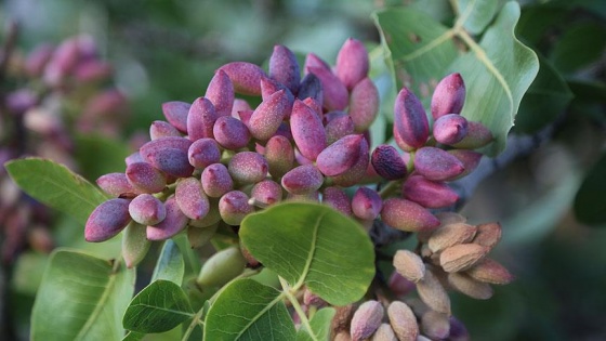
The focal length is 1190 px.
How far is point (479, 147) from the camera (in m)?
0.43
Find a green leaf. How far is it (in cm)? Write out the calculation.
Position in the image: (312, 249)
Opposite edges: (245, 219), (372, 276)
Apparent size = sqrt((372 - 245)**2 + (276 - 219)**2) = 139 px
Physical size ~ 4.4 cm
Depth = focal length * physical size / apparent size = 1190 * 4.4 / 139 = 37.7 cm
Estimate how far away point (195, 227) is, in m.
0.40
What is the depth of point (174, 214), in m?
0.39
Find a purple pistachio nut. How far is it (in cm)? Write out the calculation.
Position in the image: (410, 121)
Opposite edges: (405, 88), (413, 148)
Apparent size = sqrt((413 - 405)**2 + (148 - 88)**2) = 61 px
Physical size ~ 2.1 cm
Depth = focal length * physical size / apparent size = 1190 * 2.1 / 61 = 41.0 cm
